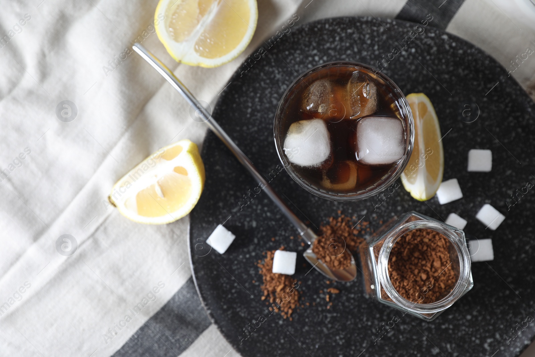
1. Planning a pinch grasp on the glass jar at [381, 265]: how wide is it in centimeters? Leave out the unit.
6.6
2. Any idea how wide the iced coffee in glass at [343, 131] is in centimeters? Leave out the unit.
8.1
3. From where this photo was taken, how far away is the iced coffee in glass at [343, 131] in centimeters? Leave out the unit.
29.5
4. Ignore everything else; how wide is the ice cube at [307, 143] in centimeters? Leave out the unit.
2.7
